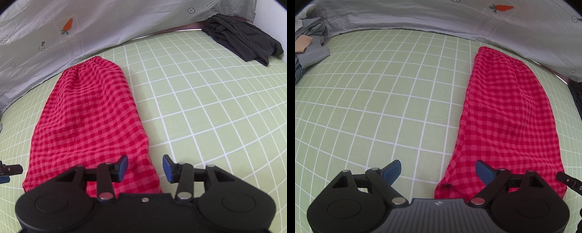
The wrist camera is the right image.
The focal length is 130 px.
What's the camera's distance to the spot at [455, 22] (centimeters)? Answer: 33 centimeters
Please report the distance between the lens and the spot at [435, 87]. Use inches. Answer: 10 inches
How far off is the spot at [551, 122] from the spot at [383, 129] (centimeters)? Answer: 37 centimeters
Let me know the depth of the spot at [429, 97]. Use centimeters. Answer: 24 centimeters
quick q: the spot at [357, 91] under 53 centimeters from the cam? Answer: Yes
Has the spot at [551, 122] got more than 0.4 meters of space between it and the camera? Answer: No
